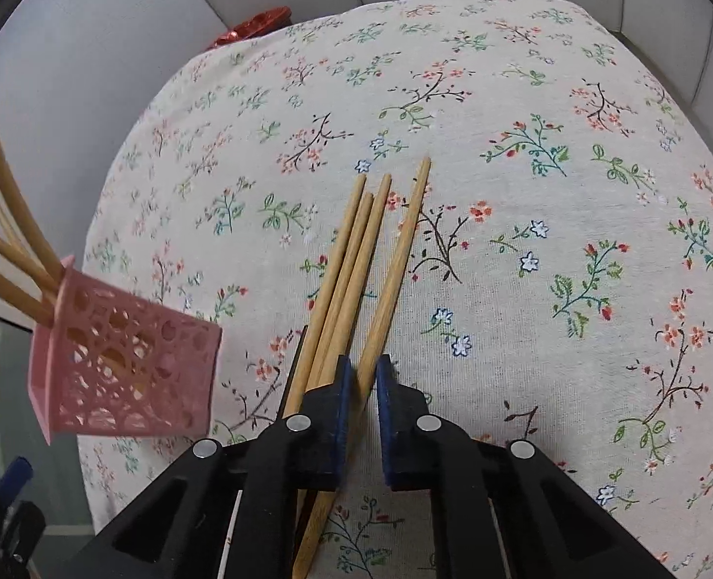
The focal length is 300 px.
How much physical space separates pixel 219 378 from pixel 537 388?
159mm

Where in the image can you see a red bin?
(253, 27)

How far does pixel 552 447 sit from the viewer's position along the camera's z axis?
0.283 ft

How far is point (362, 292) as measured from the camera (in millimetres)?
138

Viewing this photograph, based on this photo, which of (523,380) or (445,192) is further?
(445,192)

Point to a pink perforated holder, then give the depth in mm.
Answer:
[126,364], 103 mm

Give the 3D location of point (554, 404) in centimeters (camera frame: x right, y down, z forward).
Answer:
(7.6, 4.4, 9.2)

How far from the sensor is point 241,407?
142 millimetres

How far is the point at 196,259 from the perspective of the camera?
7.45 inches

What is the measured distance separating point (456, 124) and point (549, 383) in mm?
143

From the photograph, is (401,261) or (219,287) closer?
(401,261)

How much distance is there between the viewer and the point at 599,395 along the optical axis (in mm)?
85

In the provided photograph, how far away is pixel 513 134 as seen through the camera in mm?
133

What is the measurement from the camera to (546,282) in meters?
0.11

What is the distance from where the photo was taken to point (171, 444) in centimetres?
15.3

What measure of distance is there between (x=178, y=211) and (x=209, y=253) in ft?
0.25

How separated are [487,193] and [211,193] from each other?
194 millimetres

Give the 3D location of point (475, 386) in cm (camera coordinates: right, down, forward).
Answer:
(4.6, 3.8, 10.7)

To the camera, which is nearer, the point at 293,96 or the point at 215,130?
the point at 293,96
